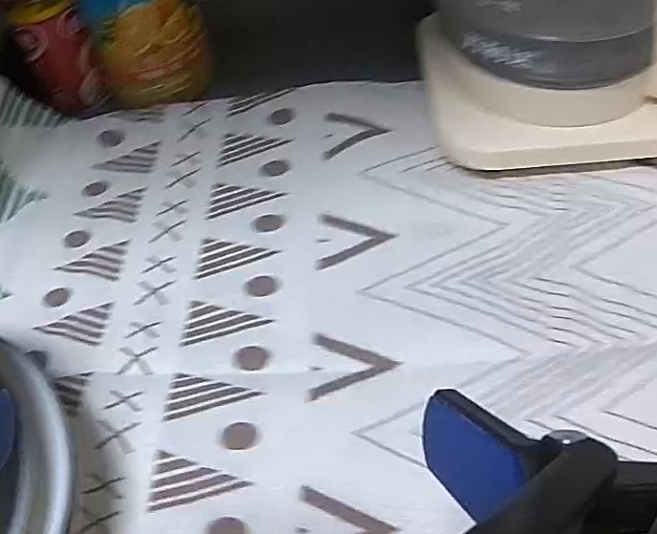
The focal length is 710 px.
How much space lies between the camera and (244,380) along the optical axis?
13.35 inches

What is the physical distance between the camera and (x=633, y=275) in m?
0.34

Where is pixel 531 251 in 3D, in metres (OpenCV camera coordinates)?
(0.108, -0.007, 0.367)

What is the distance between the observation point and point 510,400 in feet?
1.03

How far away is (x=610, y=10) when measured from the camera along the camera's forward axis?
1.090 feet

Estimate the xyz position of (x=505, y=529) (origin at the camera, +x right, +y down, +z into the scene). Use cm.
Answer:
(2.0, 2.9, 7.4)

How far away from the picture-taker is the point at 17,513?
257 millimetres

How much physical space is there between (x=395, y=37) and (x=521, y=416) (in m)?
0.30

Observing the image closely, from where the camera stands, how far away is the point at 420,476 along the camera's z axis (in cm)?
29.7

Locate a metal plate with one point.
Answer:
(29, 455)

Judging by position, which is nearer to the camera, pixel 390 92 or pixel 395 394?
pixel 395 394

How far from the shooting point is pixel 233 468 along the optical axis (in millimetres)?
309

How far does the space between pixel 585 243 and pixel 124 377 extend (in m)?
0.25

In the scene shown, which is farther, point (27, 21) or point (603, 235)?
point (27, 21)

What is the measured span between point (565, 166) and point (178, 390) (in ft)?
0.83

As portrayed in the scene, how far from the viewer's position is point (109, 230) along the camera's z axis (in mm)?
422

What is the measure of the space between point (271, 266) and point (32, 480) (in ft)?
0.57

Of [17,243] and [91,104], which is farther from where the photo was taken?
[91,104]
